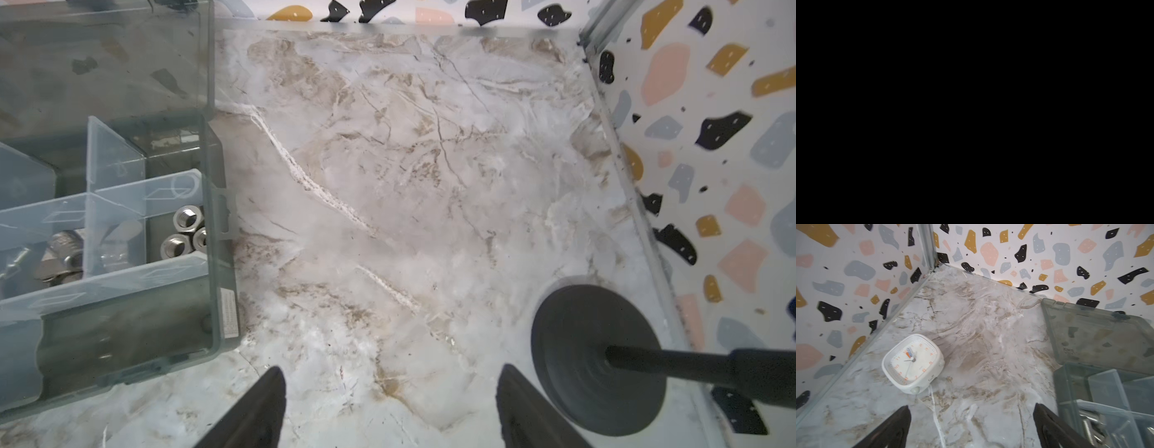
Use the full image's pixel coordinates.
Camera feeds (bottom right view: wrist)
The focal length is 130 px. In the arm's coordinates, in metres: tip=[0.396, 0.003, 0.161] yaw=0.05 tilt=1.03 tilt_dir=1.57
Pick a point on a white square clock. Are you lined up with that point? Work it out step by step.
White square clock: pixel (912, 362)
Where the gripper would land if lowered vertically: (965, 421)
Gap right in the image ≈ -0.101 m
Gap up in the image ≈ 0.086 m
Image right, in the arm's axes = (cos(yaw), sin(yaw)) = (cos(0.05), sin(0.05)) = (0.999, 0.050)
Image up, in the arm's axes = (-sin(yaw), cos(yaw)) = (-0.050, 0.999)
Move = gap right × image right + gap up × image up = -0.101 × (0.999, 0.050) + 0.086 × (-0.050, 0.999) = (-0.105, 0.081) m
Target = tip + move = (0.396, 0.003) + (-0.105, 0.081) = (0.291, 0.084) m
Distance to move = √((-0.105)² + 0.081²) = 0.133 m
Lined up (within 0.02 m)? 0.133 ≥ 0.02, so no
